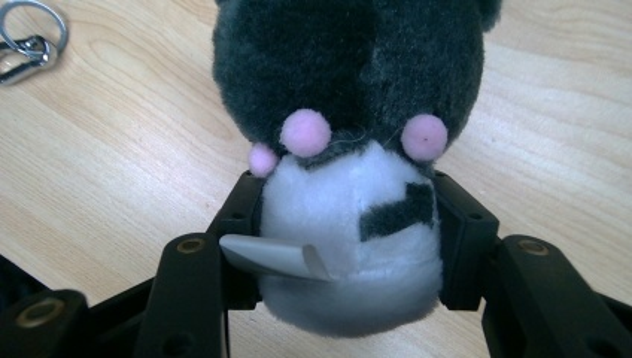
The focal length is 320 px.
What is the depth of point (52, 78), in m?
0.192
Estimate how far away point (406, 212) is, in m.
0.077
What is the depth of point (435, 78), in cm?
7.2
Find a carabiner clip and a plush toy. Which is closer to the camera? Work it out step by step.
Carabiner clip: pixel (38, 51), depth ~ 18.3 cm
Plush toy: pixel (348, 75), depth ~ 7.2 cm
Compare the depths: 7.2 < 18.3
Closer to the camera: plush toy
